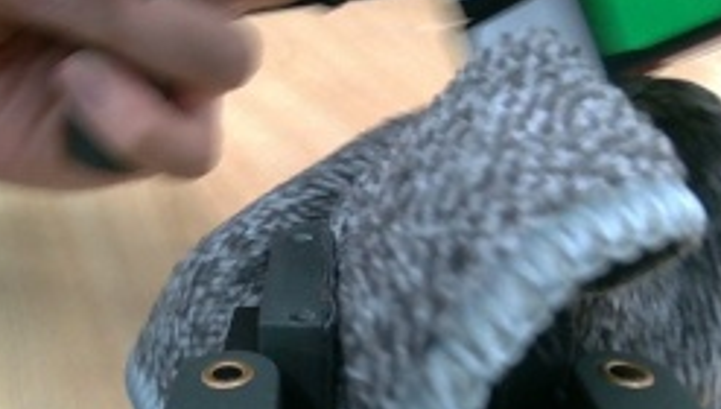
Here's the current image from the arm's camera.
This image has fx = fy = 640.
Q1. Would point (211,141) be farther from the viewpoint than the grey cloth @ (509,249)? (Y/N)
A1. Y.

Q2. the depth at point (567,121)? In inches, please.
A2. 2.7 inches.

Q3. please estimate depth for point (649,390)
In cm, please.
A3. 7.0 centimeters.

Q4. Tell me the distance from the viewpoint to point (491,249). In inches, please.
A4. 2.5 inches.

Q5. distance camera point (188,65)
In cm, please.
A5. 15.3 centimeters.

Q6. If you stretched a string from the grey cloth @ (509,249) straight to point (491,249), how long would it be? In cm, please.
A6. 0.2 centimeters.

